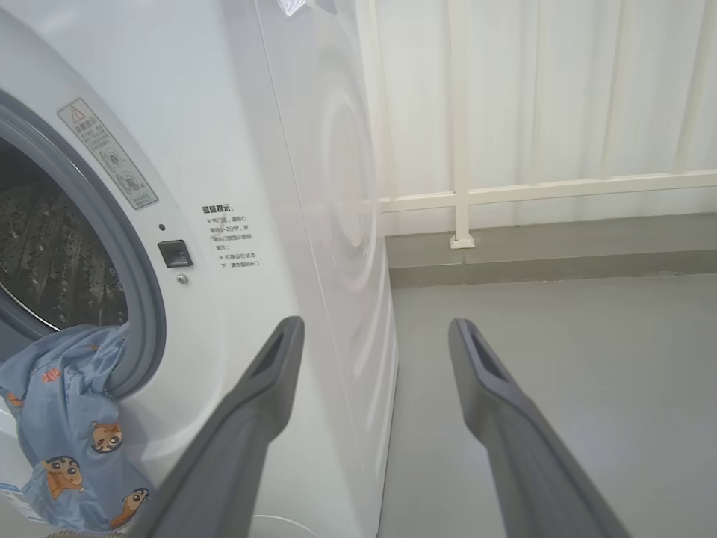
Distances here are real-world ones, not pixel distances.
A straight line from point <255, 307> to point <321, 448> would be 15.5 centimetres long.
The depth gap between point <110, 169> and the farther point <321, 448> is 7.4 centimetres.
Taking depth into account, point <308, 83> and point <331, 371> are 24.5 centimetres apart.
Looking through the camera, point <308, 83> is about 29.3 centimetres away.
